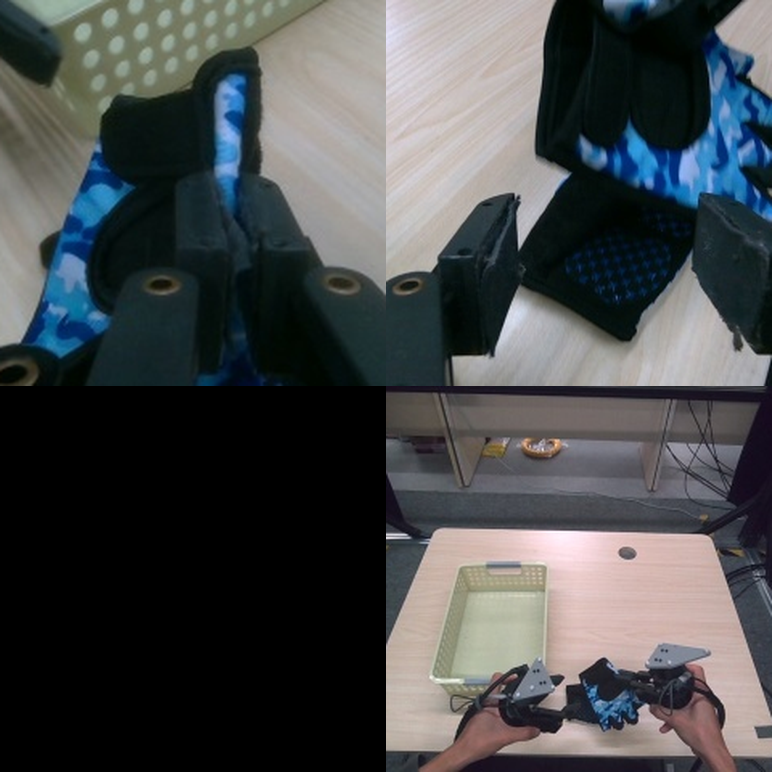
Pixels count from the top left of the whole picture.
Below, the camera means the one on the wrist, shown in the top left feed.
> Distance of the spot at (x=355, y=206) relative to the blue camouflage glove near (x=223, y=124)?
approx 128 mm
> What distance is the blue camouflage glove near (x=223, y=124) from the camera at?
115 mm or so.
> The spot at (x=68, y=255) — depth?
Roughly 127 mm.
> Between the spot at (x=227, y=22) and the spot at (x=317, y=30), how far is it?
Best guess: 70 mm.
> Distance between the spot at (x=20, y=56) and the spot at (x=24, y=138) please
Roughly 108 mm.
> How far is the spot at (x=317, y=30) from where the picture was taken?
Around 296 mm.
